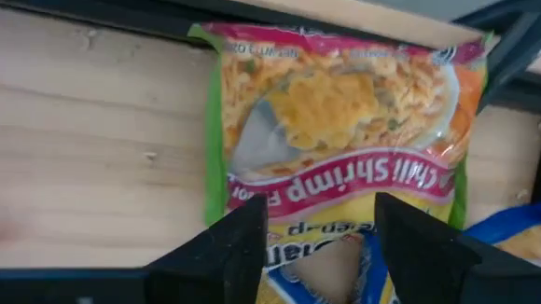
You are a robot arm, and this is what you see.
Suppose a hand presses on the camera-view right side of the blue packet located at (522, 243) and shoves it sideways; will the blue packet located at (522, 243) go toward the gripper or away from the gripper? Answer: toward the gripper
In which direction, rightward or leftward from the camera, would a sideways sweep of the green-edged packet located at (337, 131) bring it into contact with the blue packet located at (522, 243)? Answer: rightward
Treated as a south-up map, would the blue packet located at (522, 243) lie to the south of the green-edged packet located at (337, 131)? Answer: no
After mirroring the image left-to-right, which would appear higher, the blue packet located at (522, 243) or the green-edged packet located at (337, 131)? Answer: the green-edged packet
